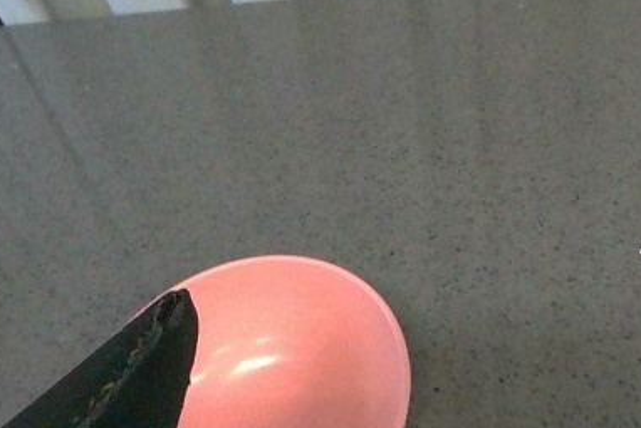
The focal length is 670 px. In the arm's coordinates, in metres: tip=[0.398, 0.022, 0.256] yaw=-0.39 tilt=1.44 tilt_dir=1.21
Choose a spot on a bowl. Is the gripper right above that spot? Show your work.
Bowl: pixel (294, 388)
Spot straight below the gripper: below the image
Gap right in the image ≈ -0.085 m
Gap up in the image ≈ 0.117 m
Image right, in the arm's axes = (cos(yaw), sin(yaw)) = (cos(-0.39), sin(-0.39)) = (0.925, -0.380)
Image up, in the arm's axes = (-sin(yaw), cos(yaw)) = (0.380, 0.925)
Move = gap right · image right + gap up · image up = -0.085 · (0.925, -0.380) + 0.117 · (0.380, 0.925) = (-0.034, 0.141) m
New position = tip + move = (0.398, 0.022) + (-0.034, 0.141) = (0.364, 0.163) m
Distance to move = √((-0.034)² + 0.141²) = 0.145 m
Lined up (within 0.02 m)? 0.145 ≥ 0.02, so no
